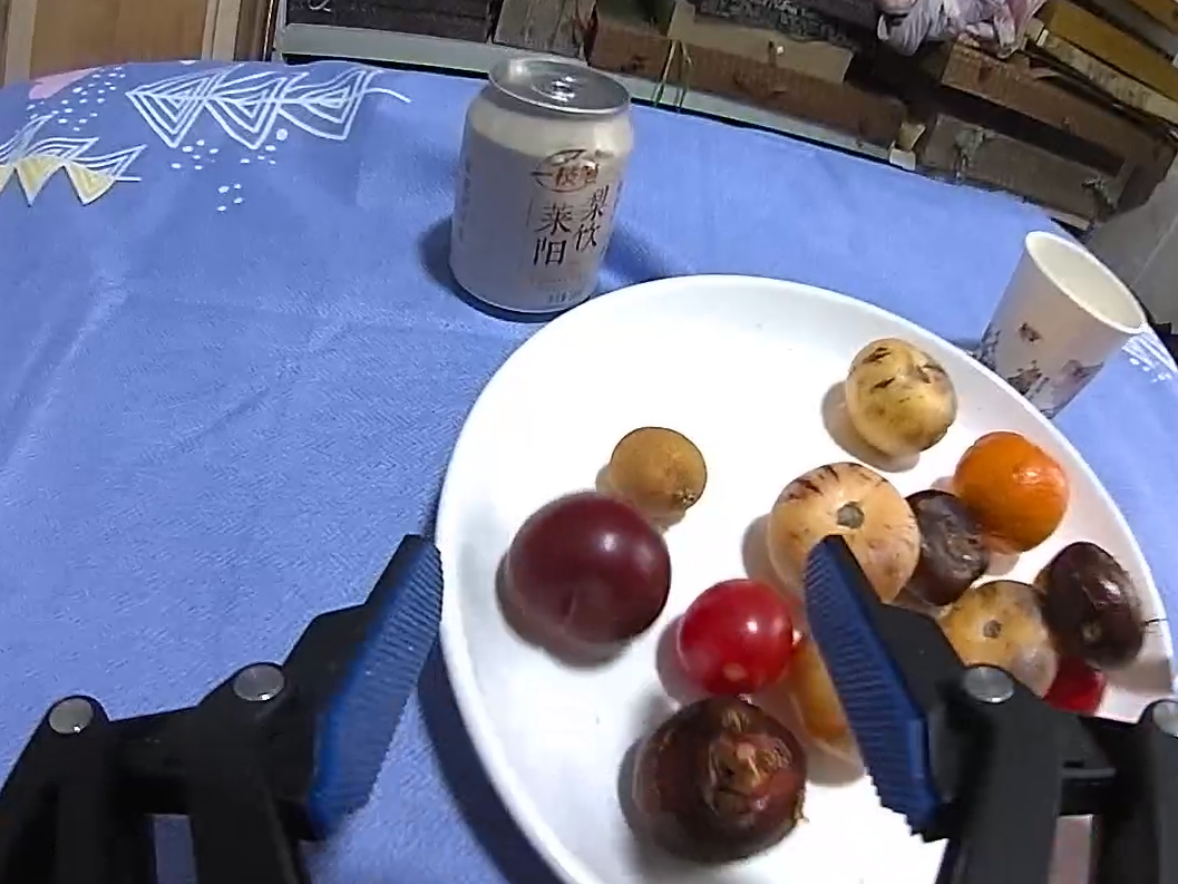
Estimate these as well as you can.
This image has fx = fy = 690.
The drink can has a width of 6.0 cm.
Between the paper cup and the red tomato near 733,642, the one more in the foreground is the red tomato.
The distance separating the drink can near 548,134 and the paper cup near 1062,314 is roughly 22.2 cm.
